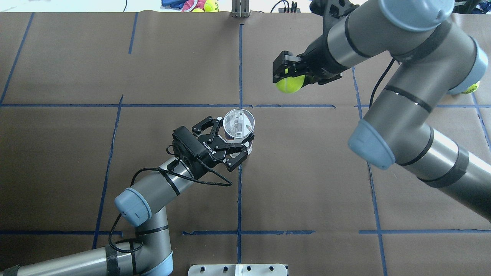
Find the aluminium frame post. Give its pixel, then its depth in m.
(239, 8), 0.991 m
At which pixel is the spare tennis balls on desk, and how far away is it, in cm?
(210, 5), 111.0 cm
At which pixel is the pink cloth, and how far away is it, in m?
(200, 4), 1.154 m
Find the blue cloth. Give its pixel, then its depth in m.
(175, 4), 1.179 m
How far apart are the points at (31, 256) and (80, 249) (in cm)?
12.9
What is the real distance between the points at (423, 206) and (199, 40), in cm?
91.4
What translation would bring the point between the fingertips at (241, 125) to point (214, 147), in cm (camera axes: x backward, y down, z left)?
5.0, 5.2, 6.2
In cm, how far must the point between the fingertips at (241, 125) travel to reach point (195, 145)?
17.7
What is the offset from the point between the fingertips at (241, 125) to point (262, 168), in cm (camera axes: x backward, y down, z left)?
-15.1, 12.4, -6.0
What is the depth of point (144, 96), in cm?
90.3
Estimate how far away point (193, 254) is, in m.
0.73
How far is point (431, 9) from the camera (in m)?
0.31
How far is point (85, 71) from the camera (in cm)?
93.8
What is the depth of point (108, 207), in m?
0.77
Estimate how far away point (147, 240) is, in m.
0.60
